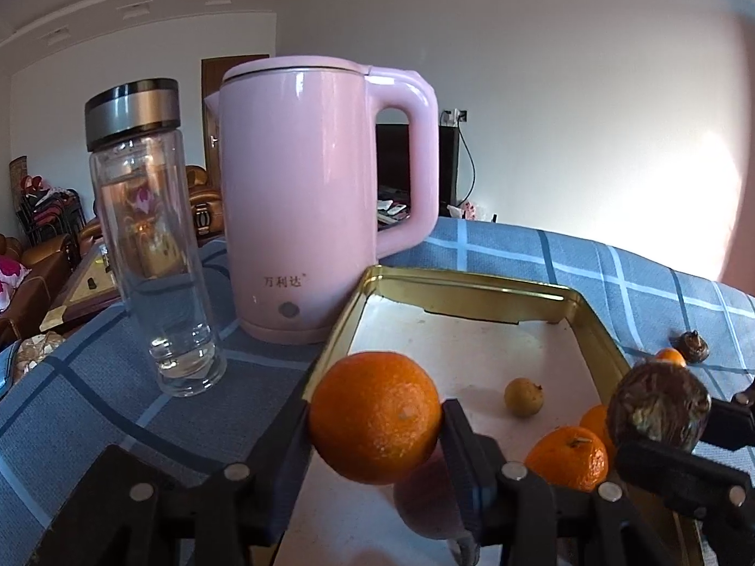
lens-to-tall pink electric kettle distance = 19 cm
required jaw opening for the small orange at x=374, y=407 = 4 cm
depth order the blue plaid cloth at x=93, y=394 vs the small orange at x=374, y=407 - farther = the blue plaid cloth
